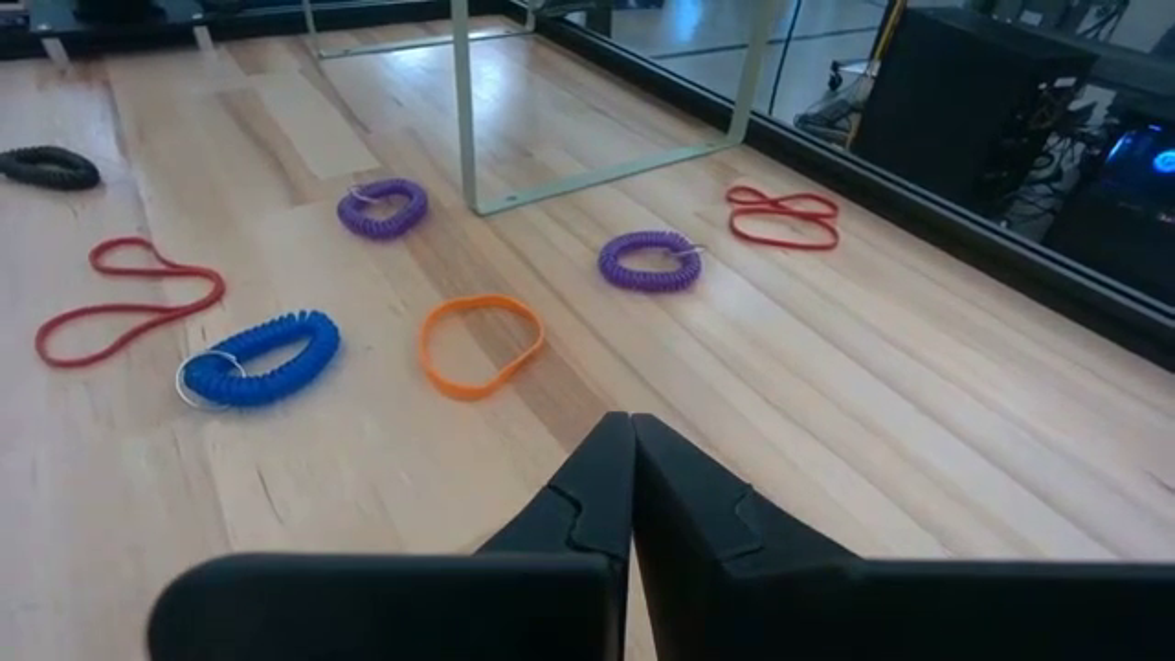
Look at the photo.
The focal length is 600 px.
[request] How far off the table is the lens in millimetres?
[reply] 182 millimeters
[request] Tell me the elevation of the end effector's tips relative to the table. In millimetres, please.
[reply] 97 millimeters
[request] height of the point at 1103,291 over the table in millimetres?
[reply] 16 millimeters
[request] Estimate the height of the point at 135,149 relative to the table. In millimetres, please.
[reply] 0 millimeters
